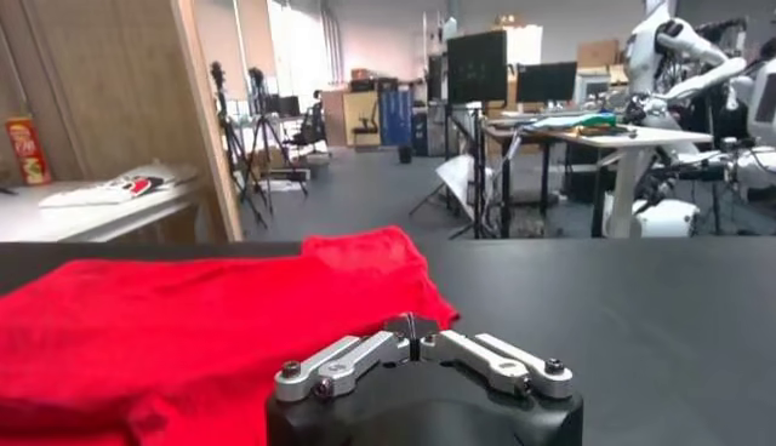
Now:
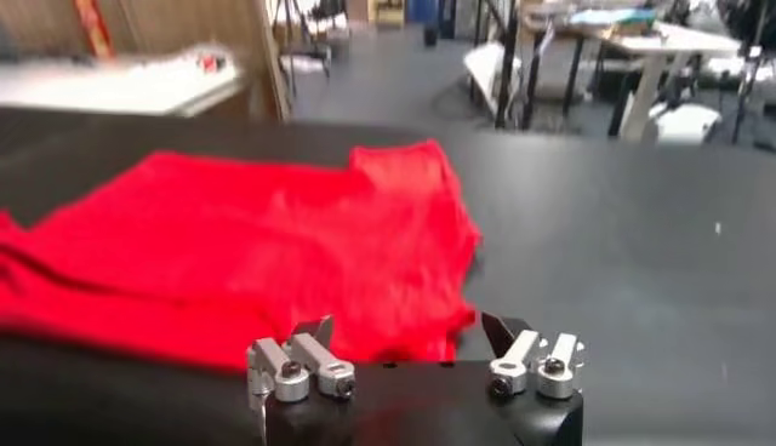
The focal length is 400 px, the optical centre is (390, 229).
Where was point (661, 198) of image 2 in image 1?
[731, 327]
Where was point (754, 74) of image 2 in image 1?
[736, 162]
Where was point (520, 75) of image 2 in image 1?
[493, 182]
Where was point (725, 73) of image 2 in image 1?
[704, 162]
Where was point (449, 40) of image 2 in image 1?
[423, 157]
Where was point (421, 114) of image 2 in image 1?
[399, 226]
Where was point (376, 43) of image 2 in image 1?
[354, 163]
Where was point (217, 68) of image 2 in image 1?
[151, 189]
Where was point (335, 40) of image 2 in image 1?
[314, 163]
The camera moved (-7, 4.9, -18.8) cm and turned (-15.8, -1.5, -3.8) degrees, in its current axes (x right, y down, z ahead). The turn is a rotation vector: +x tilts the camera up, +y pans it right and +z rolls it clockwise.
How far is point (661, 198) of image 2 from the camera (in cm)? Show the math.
In image 1: (731, 327)
Lens distortion: small
With the camera's turn undone = (731, 327) rotated by (15.8, 1.5, 3.8) degrees = (733, 238)
Disparity in x = 733 - 661 = 72 px
Pixels from centre = 733 - 390 = 343 px
Depth = (focal length · move right - pixels from centre · move ahead) / disparity = (400 · (-7) - 343 · (-18.8)) / 72 = (-2800 - (-6448.4)) / 72 = 3648.4 / 72 = 50.7 cm
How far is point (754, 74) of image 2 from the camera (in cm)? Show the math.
In image 1: (736, 162)
Lens distortion: small
With the camera's turn undone = (736, 162) rotated by (15.8, 1.5, 3.8) degrees = (793, 64)
Disparity in x = 793 - 754 = 39 px
Pixels from centre = 793 - 390 = 403 px
Depth = (focal length · move right - pixels from centre · move ahead) / disparity = (400 · (-7) - 403 · (-18.8)) / 39 = (-2800 - (-7576.4)) / 39 = 4776.4 / 39 = 122.5 cm
